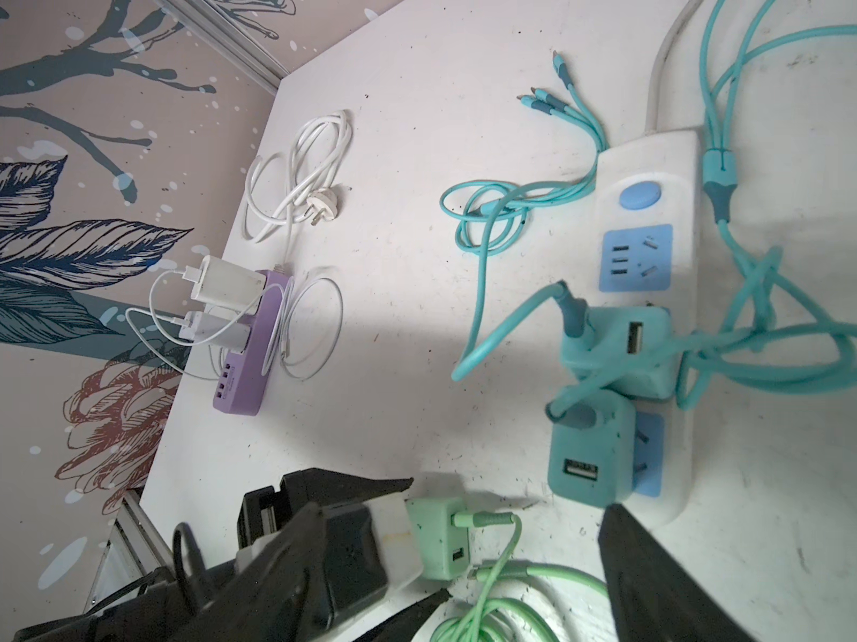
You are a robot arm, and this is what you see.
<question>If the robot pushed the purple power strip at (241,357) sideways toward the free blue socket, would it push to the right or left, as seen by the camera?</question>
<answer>right</answer>
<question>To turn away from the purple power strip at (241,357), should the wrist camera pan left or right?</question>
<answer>right</answer>
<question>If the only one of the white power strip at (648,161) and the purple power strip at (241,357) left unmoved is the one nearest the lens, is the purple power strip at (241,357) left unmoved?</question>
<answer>no</answer>
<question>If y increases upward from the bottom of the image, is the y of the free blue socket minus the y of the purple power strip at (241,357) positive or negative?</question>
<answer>positive</answer>
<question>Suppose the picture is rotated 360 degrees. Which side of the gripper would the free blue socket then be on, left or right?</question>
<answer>right</answer>
